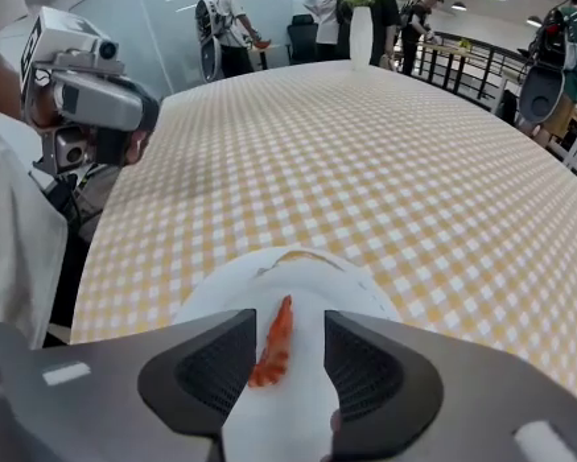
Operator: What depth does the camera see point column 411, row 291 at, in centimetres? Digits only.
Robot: 13.7
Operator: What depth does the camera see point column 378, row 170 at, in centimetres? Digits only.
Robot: 21.9
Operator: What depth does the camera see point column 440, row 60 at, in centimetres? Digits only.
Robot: 206.3
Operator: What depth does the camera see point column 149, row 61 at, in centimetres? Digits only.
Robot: 185.1
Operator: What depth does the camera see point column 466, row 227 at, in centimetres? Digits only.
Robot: 16.0
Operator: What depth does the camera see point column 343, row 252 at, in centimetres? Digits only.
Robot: 16.3
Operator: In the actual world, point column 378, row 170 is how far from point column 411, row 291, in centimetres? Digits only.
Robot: 14.5
